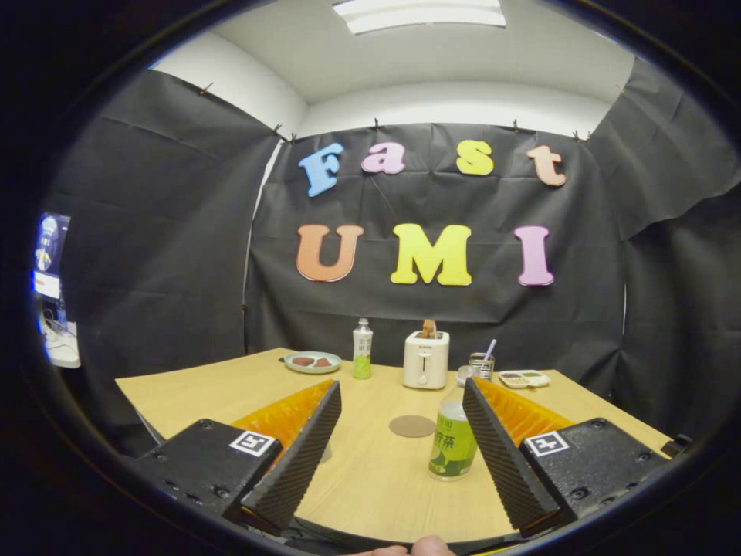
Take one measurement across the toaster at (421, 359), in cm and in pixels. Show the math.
Real size: about 12.3 cm
Edges: (403, 358), (447, 361)
Apparent size = sqrt((447 - 403)^2 + (361 - 358)^2) = 44 px
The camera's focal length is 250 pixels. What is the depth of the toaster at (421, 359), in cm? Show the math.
Distance from the camera = focal length * real size / apparent size = 250 * 12.3 / 44 = 69.9 cm
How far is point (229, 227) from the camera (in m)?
0.938
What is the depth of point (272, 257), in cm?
105.3
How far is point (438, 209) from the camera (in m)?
1.019
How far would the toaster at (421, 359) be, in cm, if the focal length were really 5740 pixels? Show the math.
Distance from the camera = focal length * real size / apparent size = 5740 * 12.3 / 44 = 1604.6 cm
